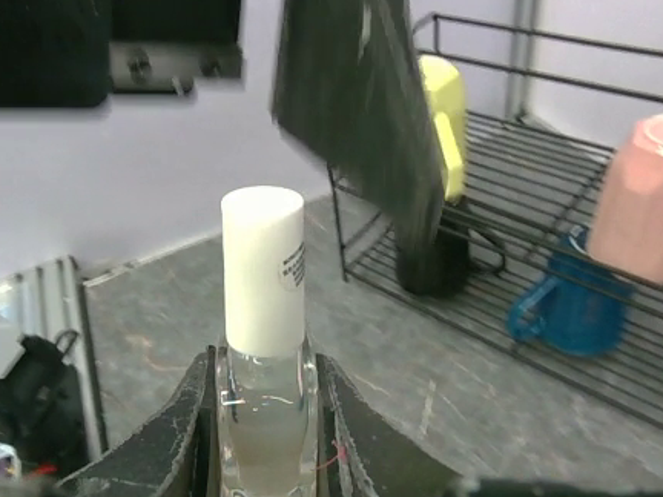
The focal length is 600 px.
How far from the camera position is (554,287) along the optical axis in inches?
22.47

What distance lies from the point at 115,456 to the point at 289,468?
4.6 cm

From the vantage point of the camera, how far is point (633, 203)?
1.498 feet

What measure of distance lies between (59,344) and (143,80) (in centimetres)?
62.5

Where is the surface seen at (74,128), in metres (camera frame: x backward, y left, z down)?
(-0.733, 0.321, -0.150)

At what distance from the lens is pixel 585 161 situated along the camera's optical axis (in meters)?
0.848

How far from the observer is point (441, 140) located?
0.549 m

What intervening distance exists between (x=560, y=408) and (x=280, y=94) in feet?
1.683

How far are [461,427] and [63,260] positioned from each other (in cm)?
58.5

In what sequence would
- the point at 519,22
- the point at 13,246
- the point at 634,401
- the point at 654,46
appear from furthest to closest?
the point at 519,22 > the point at 13,246 > the point at 654,46 > the point at 634,401

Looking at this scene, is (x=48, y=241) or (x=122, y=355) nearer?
(x=122, y=355)

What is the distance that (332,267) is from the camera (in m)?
0.752

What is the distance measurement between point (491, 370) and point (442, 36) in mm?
495

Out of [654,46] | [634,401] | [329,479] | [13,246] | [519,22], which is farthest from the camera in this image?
[519,22]

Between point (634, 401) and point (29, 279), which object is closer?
point (634, 401)

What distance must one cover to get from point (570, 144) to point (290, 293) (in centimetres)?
83.8

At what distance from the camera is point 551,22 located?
2.859 feet

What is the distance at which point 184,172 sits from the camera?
2.733 feet

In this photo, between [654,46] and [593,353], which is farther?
[654,46]

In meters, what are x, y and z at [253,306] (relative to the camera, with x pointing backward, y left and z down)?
(-0.111, 0.015, 0.011)

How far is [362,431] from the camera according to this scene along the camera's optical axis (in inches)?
3.94

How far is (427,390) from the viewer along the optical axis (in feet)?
1.978

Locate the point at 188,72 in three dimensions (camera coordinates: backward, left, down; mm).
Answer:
(-165, 39, -48)
